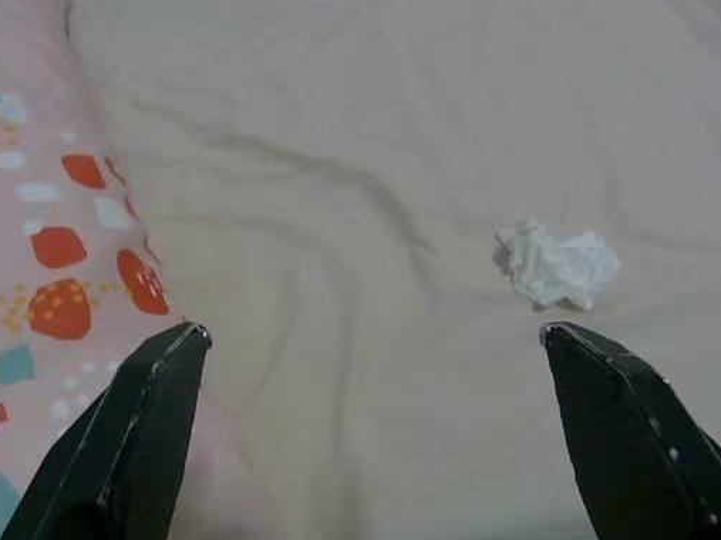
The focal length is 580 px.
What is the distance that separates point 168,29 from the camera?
1.879ft

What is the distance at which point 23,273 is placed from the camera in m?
0.282

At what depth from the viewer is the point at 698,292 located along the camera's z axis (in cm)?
39.9

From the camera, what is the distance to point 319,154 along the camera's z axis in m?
0.474

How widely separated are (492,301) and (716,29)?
362mm

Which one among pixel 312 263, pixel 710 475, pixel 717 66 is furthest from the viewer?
pixel 717 66

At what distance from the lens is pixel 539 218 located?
17.04 inches

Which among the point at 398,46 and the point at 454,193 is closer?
the point at 454,193

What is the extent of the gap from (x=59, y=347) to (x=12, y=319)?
0.027 meters

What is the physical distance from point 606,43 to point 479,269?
0.915ft

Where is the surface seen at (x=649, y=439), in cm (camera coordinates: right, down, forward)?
(3.8, 2.2, 7.8)

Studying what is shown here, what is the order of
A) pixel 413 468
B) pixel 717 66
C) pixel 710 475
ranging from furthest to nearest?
pixel 717 66 > pixel 413 468 > pixel 710 475

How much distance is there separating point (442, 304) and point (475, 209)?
3.35 inches

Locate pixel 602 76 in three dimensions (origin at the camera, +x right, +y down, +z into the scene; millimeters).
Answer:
(211, -170, 511)

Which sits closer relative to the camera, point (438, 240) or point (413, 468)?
point (413, 468)

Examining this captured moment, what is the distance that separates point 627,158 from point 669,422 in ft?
1.413

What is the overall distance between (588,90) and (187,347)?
49.1 cm

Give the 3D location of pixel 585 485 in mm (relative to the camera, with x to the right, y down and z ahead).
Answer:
(36, 35, 96)

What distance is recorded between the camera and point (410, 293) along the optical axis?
0.406m

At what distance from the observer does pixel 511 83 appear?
0.513 m

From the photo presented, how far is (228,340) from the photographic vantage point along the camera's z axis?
1.288 ft

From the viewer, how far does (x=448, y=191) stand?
45.0cm

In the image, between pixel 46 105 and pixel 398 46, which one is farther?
pixel 398 46
